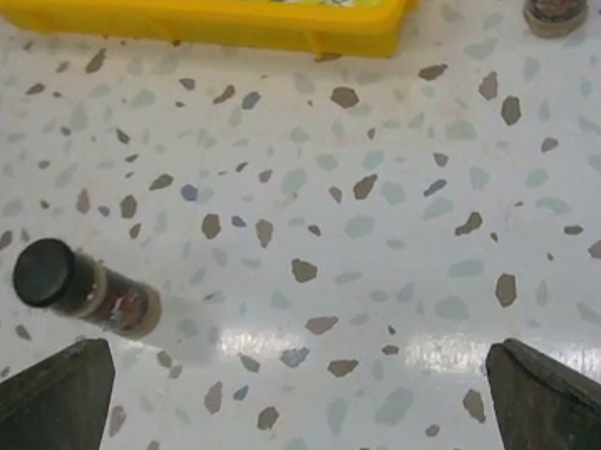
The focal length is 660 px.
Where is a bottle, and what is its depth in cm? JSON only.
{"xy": [57, 278], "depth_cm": 35.9}
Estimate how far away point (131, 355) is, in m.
0.454
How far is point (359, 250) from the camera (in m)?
0.427
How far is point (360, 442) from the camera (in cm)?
39.4
